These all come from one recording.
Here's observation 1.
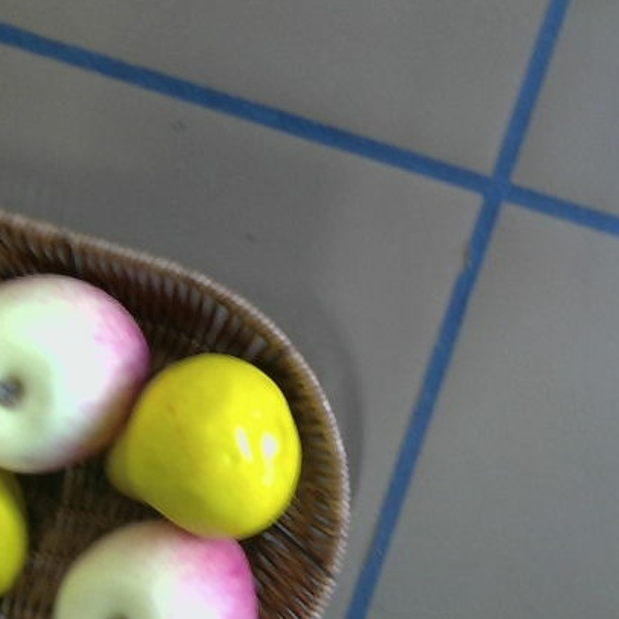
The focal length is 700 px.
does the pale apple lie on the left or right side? Left.
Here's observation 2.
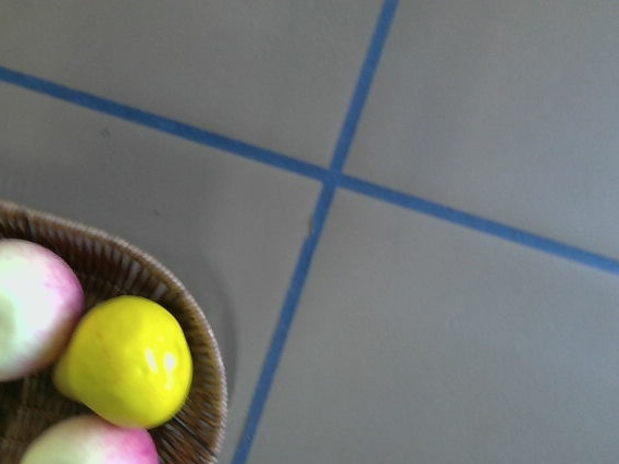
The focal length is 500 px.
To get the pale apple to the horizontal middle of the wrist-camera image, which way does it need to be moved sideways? Right.
